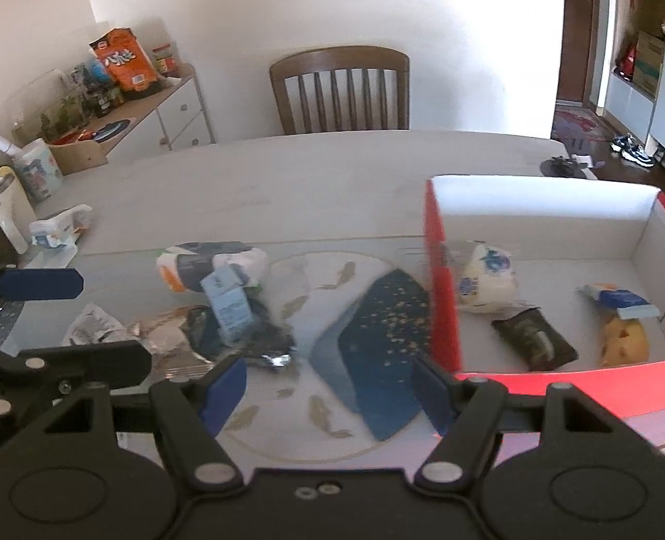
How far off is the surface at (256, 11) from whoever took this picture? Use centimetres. 102.6 cm
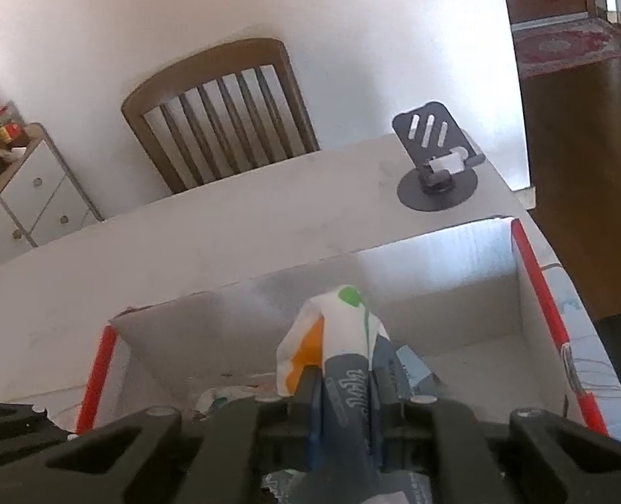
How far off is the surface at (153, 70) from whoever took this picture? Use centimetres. 117.1 cm
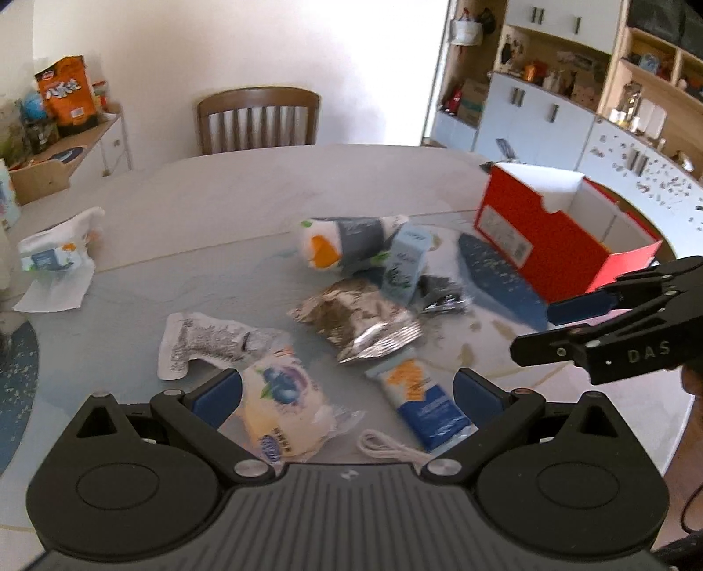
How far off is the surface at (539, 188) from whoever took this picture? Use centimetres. 46.7 cm
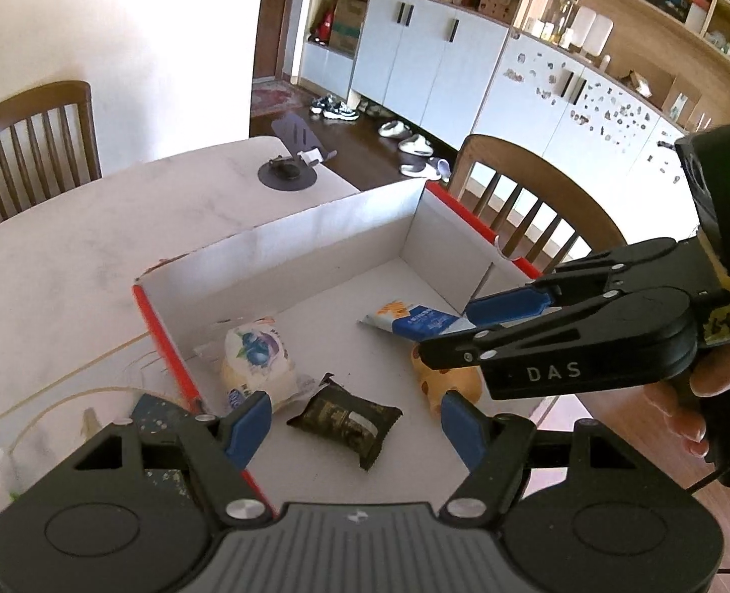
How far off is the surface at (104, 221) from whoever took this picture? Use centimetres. 37.2 cm
